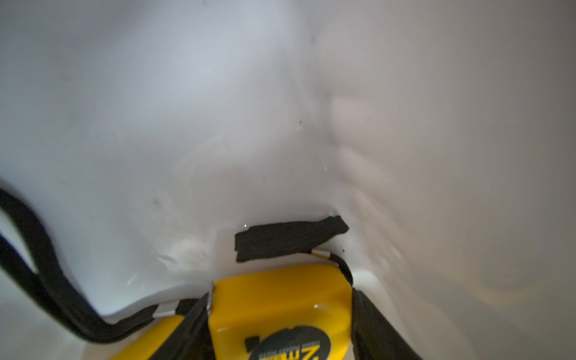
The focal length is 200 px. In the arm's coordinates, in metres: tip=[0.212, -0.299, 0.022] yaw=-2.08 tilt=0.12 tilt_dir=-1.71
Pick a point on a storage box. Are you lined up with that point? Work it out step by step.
Storage box: pixel (218, 125)
Spot straight below the gripper: (284, 302)
Offset right in the image ≈ -0.021 m
Offset up in the image ≈ 0.075 m
Image right, in the arm's axes = (cos(yaw), sin(yaw)) = (cos(-2.08), sin(-2.08)) = (-0.487, -0.873)
Image up, in the arm's axes = (-sin(yaw), cos(yaw)) = (0.873, -0.487)
Move = offset right × image right + offset up × image up = -0.021 × (-0.487, -0.873) + 0.075 × (0.873, -0.487) = (0.076, -0.018) m
Goal = tip + move = (0.212, -0.299) + (0.076, -0.018) = (0.288, -0.317) m
Distance to move = √(0.076² + (-0.018)²) = 0.078 m
Lined up (within 0.02 m)? 0.078 ≥ 0.02, so no
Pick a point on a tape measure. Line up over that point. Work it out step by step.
Tape measure: pixel (280, 307)
Spot straight below the gripper: (284, 302)
Offset right in the image ≈ -0.003 m
Offset up in the image ≈ 0.013 m, ignoring height (the point only appears below the landing spot because of the viewpoint)
Image right, in the arm's axes = (cos(yaw), sin(yaw)) = (cos(-2.08), sin(-2.08)) = (-0.487, -0.873)
Image up, in the arm's axes = (-sin(yaw), cos(yaw)) = (0.873, -0.487)
Move = offset right × image right + offset up × image up = -0.003 × (-0.487, -0.873) + 0.013 × (0.873, -0.487) = (0.013, -0.004) m
Goal = tip + move = (0.212, -0.299) + (0.013, -0.004) = (0.225, -0.303) m
Distance to move = √(0.013² + (-0.004)²) = 0.014 m
Already lined up (within 0.02 m)? 0.014 < 0.02, so yes
